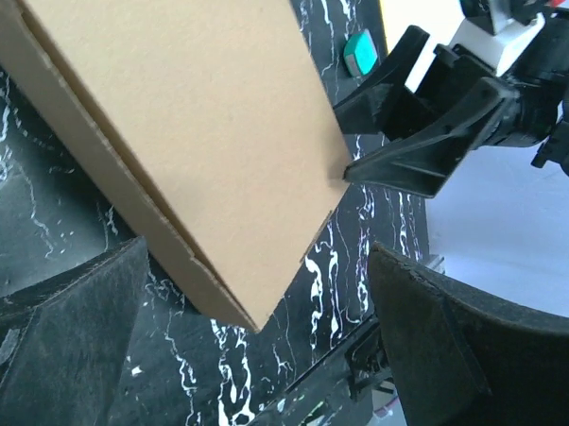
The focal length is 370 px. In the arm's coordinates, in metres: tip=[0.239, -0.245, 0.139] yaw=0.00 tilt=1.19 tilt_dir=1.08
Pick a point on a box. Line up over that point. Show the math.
Box: pixel (175, 81)
Where the gripper would land: (165, 246)
Gap right in the image ~ 0.001 m
Gap up in the image ~ 0.086 m
Image right, in the arm's axes = (cos(yaw), sin(yaw)) = (cos(0.00), sin(0.00)) = (1.000, 0.000)
Image up, in the arm's axes = (-sin(yaw), cos(yaw)) = (0.000, 1.000)
Move = gap right * image right + gap up * image up = 0.001 * (1.000, 0.000) + 0.086 * (0.000, 1.000) = (0.001, 0.086) m
Target = tip + move = (0.239, -0.245) + (0.001, 0.086) = (0.240, -0.159) m
Distance to move = sqrt(0.001**2 + 0.086**2) = 0.086 m
Already lined up (within 0.02 m)? 0.086 >= 0.02, so no
